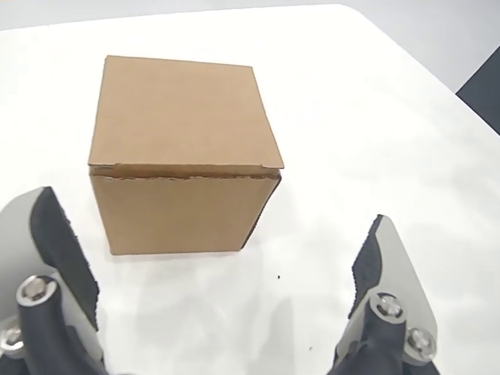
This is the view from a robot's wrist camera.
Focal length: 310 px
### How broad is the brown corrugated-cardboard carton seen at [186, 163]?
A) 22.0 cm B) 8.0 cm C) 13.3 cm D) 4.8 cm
B

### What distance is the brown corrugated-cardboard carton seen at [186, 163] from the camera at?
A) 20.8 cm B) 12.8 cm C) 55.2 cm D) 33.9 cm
B

